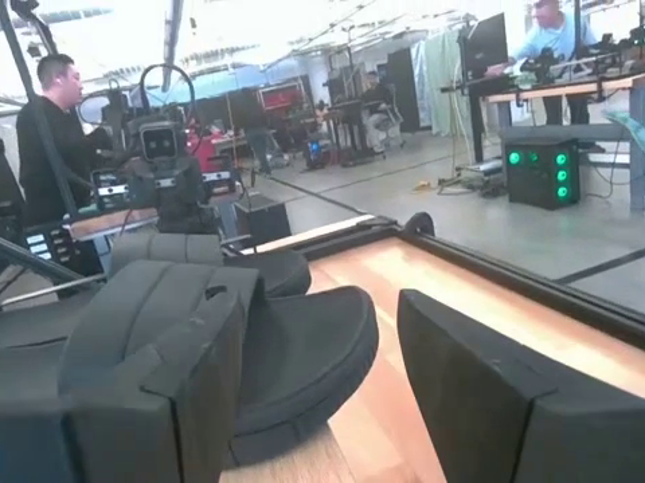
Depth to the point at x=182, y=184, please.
1.8 ft

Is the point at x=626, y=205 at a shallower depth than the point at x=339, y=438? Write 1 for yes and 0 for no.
0

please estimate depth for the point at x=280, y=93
16.5 ft

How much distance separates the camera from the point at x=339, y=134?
17.6 ft

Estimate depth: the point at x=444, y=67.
17.8 ft

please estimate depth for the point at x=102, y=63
13.8 ft

